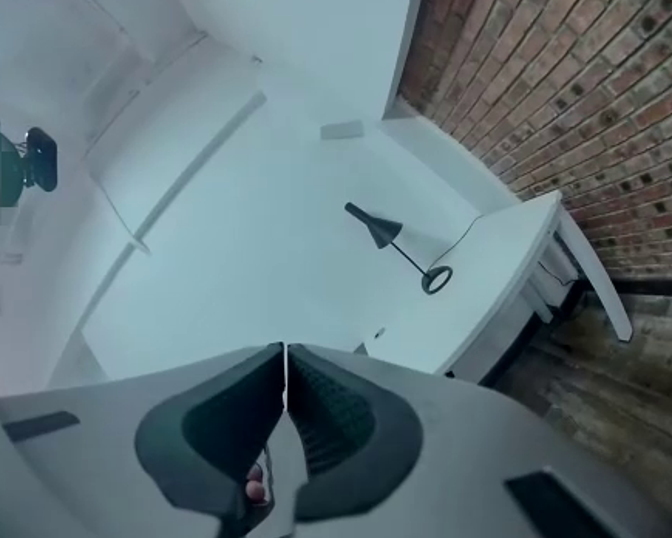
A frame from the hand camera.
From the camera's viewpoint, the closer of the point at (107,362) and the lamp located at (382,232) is the lamp located at (382,232).
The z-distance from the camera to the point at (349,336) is 1.104 m.
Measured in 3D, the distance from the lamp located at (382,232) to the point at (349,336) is 0.510 m.
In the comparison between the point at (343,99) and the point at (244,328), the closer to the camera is the point at (343,99).
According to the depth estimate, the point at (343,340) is 1.104 m from the camera.
